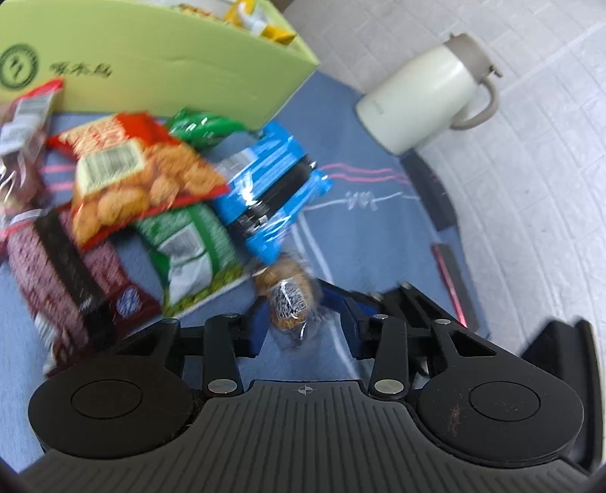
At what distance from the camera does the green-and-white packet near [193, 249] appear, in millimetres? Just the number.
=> 135
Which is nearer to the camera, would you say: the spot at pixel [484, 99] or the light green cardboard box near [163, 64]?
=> light green cardboard box near [163, 64]
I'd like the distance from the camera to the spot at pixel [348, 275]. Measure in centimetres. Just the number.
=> 24.8
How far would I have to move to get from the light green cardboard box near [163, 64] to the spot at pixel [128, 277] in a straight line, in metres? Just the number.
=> 0.140
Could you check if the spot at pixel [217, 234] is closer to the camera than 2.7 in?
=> No.
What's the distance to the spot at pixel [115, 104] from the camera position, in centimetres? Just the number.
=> 15.1
